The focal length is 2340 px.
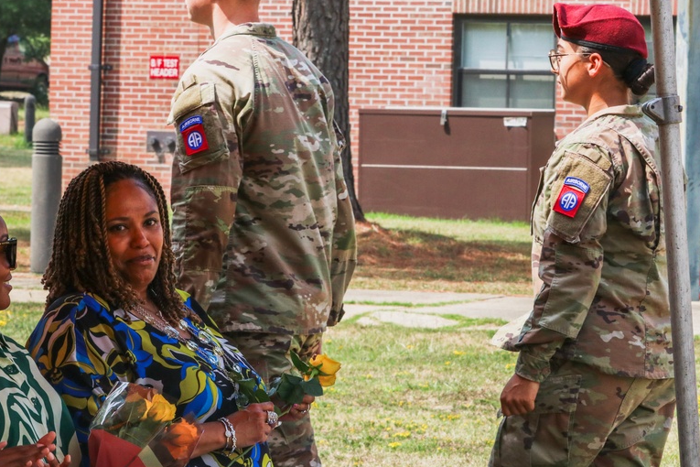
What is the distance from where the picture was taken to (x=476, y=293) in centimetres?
2130

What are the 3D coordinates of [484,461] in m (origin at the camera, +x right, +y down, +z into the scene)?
(0.65, 1.10, 11.37)

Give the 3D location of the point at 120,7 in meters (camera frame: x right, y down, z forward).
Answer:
(-3.20, -3.14, 32.63)

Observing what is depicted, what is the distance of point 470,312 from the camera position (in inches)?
748

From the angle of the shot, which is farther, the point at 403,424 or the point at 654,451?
the point at 403,424

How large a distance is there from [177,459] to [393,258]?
19.2 metres

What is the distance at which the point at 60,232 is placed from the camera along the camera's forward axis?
6.56m

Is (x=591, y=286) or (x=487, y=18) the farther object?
(x=487, y=18)

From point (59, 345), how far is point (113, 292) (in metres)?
0.35

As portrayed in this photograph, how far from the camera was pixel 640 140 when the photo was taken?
6854 mm

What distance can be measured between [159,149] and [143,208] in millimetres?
26287

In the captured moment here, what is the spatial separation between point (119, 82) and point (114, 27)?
805 millimetres

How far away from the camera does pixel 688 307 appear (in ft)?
19.4

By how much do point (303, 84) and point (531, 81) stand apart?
2670 centimetres

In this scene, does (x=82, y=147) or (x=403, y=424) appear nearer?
(x=403, y=424)

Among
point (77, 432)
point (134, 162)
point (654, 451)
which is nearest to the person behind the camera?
point (77, 432)

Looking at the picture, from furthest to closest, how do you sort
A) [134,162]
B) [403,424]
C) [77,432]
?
1. [134,162]
2. [403,424]
3. [77,432]

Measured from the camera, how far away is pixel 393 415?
13048mm

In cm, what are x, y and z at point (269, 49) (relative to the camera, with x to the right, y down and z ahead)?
(-26, -59, 748)

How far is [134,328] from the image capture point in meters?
6.30

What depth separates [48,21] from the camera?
6676cm

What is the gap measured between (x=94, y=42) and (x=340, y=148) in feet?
80.7

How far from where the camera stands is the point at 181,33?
32.6 meters
